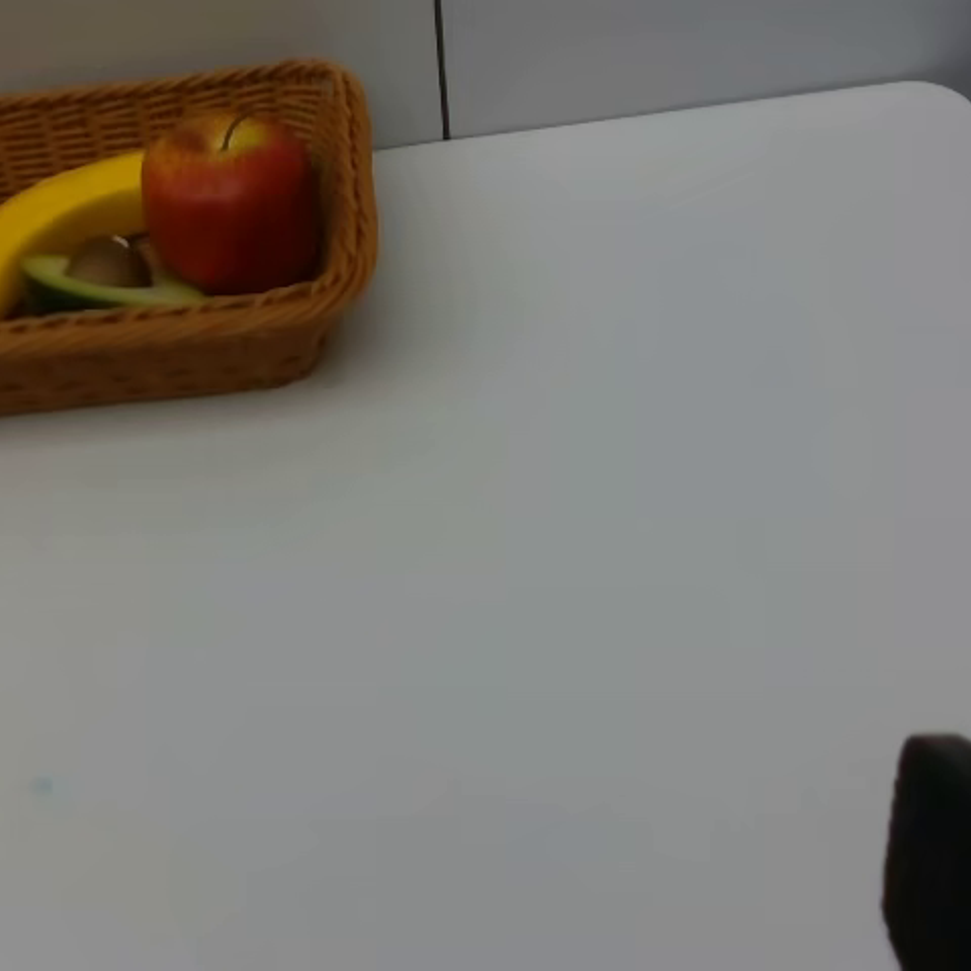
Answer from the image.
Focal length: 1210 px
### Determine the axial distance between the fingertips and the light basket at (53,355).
about 372 mm

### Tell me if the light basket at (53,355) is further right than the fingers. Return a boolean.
false

